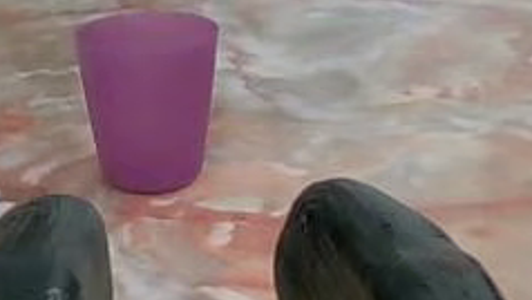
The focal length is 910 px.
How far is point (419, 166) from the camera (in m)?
0.449
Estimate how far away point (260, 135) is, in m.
0.497
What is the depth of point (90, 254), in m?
0.091
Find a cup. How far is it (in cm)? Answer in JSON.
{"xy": [155, 133], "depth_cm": 41.9}
